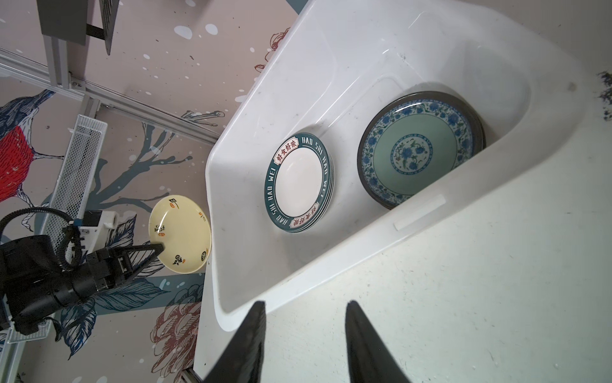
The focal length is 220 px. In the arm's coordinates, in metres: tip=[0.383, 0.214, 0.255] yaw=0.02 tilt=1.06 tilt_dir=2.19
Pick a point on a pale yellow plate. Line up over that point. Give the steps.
Pale yellow plate: at (179, 226)
Spot straight below the gripper: (446, 283)
Offset right in the image ≈ -0.428 m
Offset up in the image ≈ 0.097 m
Image right, in the arm's axes = (cos(yaw), sin(yaw)) = (cos(0.02), sin(0.02)) = (1.000, 0.020)
Image up, in the arm's axes = (-sin(yaw), cos(yaw)) = (-0.020, 1.000)
Move = offset right * image right + offset up * image up = -0.428 * (1.000, 0.020) + 0.097 * (-0.020, 1.000) = (-0.430, 0.088) m
Target = tip + move = (0.383, 0.214) + (-0.430, 0.088) = (-0.047, 0.302) m
Distance to move = sqrt((-0.430)^2 + 0.088^2) = 0.439 m
Lined up before the move (within 0.02 m)? 0.439 >= 0.02, so no
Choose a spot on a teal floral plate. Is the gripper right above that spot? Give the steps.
Teal floral plate: at (424, 134)
Spot straight below the gripper: (446, 283)
Offset right in the image ≈ 0.013 m (as if seen from straight overhead; perspective puts the point's pixel left of the landing spot)
Offset up in the image ≈ 0.174 m
Image right, in the arm's axes = (cos(yaw), sin(yaw)) = (cos(0.02), sin(0.02)) = (1.000, 0.020)
Image up, in the arm's axes = (-sin(yaw), cos(yaw)) = (-0.020, 1.000)
Move = offset right * image right + offset up * image up = 0.013 * (1.000, 0.020) + 0.174 * (-0.020, 1.000) = (0.010, 0.174) m
Target = tip + move = (0.383, 0.214) + (0.010, 0.174) = (0.393, 0.388) m
Distance to move = sqrt(0.010^2 + 0.174^2) = 0.174 m
Lined up (within 0.02 m)? 0.174 >= 0.02, so no
